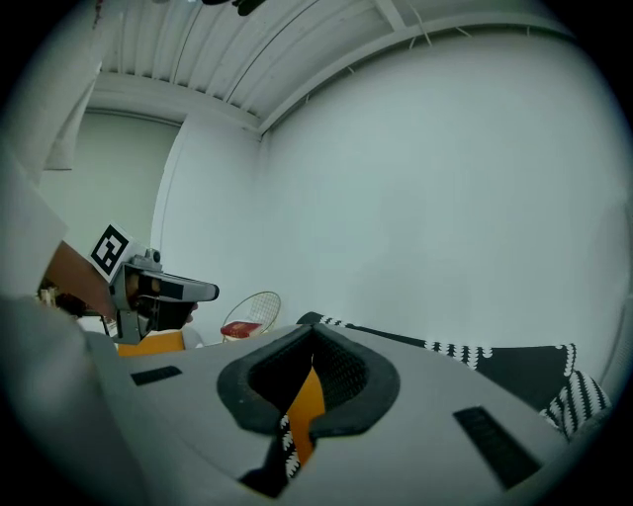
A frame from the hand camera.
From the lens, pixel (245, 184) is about 1634 millimeters away.
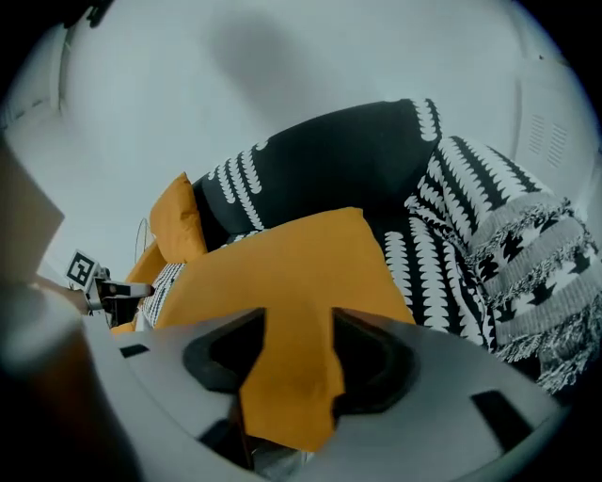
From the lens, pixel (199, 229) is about 520 millimeters away.
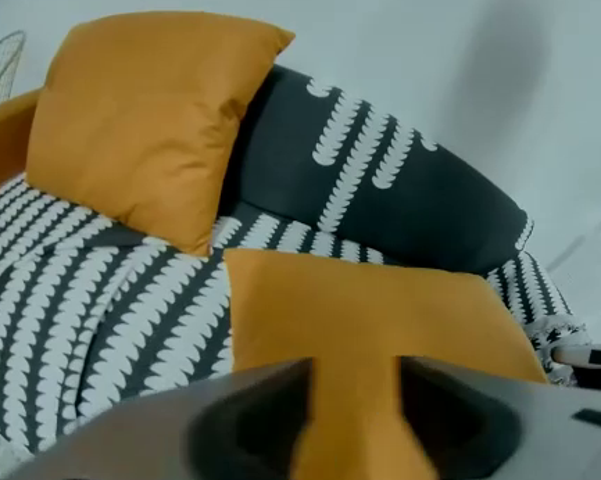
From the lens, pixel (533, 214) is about 437 millimeters away.
